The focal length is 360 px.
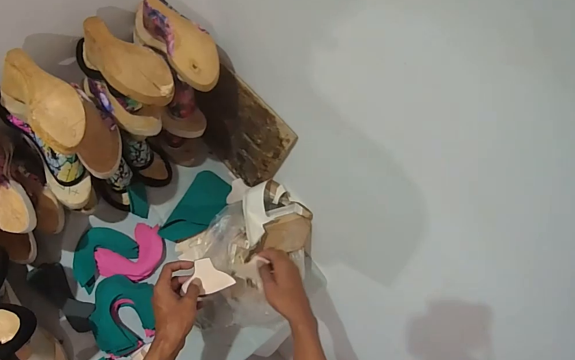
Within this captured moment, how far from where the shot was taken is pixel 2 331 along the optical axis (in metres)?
0.347

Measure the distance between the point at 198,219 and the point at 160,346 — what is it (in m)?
0.346

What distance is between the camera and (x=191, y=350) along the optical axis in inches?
25.32

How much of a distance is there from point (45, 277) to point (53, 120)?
36.6 cm

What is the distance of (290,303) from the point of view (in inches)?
20.37

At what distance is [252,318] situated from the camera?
0.629 metres

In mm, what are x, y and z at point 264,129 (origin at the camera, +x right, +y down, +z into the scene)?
(-42, -95, 668)

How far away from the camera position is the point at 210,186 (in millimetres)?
810

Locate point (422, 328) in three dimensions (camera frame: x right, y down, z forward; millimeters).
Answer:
(268, 267, 600)

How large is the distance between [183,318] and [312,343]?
19.6 centimetres

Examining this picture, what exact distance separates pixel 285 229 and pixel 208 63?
1.173 feet

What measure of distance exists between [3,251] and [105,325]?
25.1 centimetres

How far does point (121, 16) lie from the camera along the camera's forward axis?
2.008ft

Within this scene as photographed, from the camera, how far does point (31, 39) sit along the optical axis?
560mm

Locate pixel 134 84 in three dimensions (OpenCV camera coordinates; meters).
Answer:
(-0.221, -0.147, 0.482)

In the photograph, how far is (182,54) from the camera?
1.811ft

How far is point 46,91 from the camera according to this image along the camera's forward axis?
1.391ft

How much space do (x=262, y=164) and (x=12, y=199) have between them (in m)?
0.491
